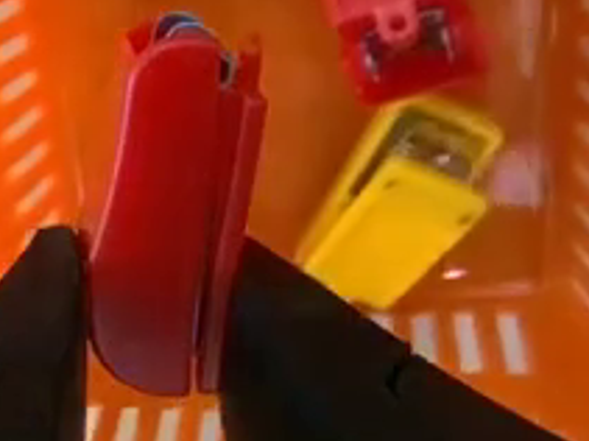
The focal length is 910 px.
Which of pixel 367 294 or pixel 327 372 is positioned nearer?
pixel 327 372

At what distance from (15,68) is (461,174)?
75 millimetres

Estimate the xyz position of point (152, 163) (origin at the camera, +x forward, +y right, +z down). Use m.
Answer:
(0.086, -0.014, -0.005)

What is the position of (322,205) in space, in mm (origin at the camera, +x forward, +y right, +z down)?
(165, 4, -3)

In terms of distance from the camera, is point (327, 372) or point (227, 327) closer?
point (327, 372)

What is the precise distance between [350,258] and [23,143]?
0.06 meters

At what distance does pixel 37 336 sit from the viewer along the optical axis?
7.7cm

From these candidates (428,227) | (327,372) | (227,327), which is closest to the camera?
(327,372)

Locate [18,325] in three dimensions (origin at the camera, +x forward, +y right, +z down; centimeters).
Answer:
(7.8, -2.4, 0.9)

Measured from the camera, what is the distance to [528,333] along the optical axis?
6.74 inches

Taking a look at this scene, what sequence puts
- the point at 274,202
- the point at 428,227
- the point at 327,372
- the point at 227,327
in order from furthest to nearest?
the point at 274,202 → the point at 428,227 → the point at 227,327 → the point at 327,372

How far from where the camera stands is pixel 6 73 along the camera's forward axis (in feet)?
0.48

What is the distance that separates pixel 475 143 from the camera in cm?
15.1

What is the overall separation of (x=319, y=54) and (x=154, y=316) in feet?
0.25

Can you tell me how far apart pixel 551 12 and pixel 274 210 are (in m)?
0.06

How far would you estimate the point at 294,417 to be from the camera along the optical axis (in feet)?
0.27

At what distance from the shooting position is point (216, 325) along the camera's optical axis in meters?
0.10

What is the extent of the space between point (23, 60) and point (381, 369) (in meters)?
0.10

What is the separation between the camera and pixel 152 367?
9.5 centimetres

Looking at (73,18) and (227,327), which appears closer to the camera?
(227,327)

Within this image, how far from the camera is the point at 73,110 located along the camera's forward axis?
0.16 metres

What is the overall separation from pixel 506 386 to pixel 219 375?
7.7 cm

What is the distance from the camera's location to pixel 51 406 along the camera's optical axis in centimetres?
7.4
